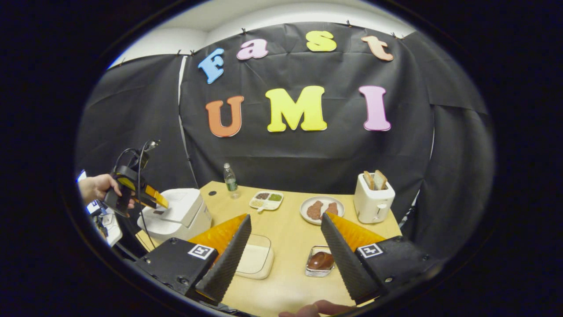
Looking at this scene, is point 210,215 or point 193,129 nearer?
point 210,215

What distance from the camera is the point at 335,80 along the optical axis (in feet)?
2.179

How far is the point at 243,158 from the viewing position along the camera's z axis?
938 millimetres

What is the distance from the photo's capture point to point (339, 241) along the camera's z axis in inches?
3.49

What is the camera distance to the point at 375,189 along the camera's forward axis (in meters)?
0.498

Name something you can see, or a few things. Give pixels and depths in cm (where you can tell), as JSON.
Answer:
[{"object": "chopstick holder", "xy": [320, 260], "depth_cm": 27.9}, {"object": "clear rice container", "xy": [254, 259]}, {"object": "water bottle", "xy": [230, 178]}, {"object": "wooden table", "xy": [290, 229], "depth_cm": 51.1}]

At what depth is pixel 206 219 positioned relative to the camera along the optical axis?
18.18 inches

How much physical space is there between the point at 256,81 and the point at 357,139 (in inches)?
29.45

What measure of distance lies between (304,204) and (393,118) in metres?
0.757

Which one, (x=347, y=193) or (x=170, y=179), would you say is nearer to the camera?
(x=347, y=193)

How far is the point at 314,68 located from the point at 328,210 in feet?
2.963

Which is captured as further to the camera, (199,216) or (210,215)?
(210,215)

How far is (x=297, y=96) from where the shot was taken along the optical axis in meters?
0.753

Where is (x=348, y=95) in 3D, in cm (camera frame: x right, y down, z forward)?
(37.4, -43.1, 66.9)

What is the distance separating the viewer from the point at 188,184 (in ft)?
3.342

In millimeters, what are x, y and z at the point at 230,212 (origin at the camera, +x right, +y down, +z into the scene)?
(-263, 288, 626)

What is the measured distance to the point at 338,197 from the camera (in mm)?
685

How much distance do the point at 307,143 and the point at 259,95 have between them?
1.501ft
